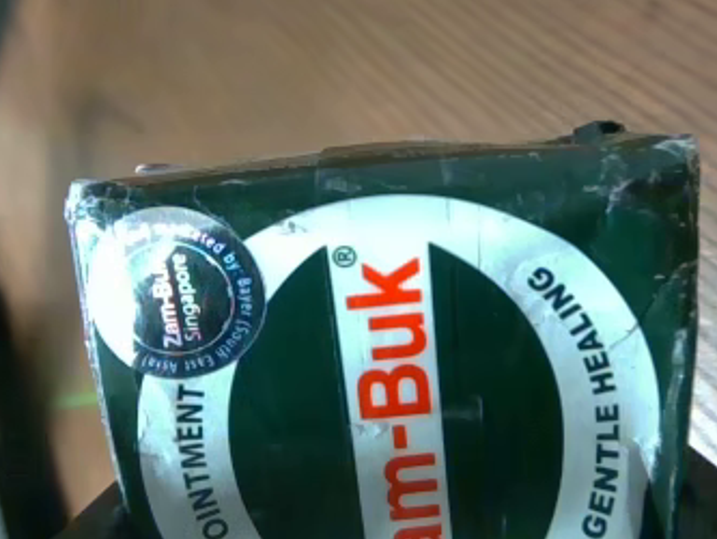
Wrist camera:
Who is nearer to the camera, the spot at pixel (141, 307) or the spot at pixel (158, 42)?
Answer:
The spot at pixel (141, 307), by the look of it.
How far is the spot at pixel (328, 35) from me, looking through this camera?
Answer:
The spot at pixel (328, 35) sits about 8.9 in away.
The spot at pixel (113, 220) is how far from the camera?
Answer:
2.6 in.
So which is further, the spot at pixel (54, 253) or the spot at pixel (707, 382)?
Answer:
That would be the spot at pixel (54, 253).
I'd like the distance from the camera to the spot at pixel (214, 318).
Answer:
It's about 2.6 in away.
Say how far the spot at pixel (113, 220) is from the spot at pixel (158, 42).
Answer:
My estimate is 11.0 in.
